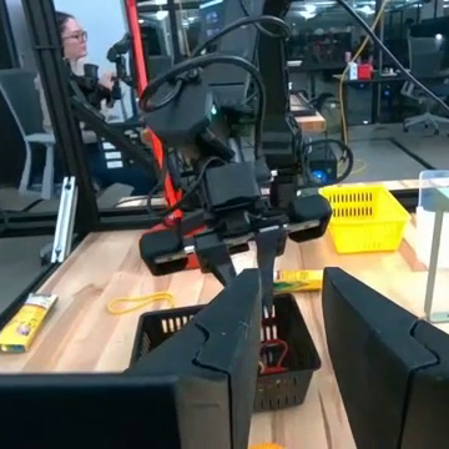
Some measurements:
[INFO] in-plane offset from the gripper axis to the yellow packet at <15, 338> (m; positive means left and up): 0.280, -0.219
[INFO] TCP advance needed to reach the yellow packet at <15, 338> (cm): 27.1
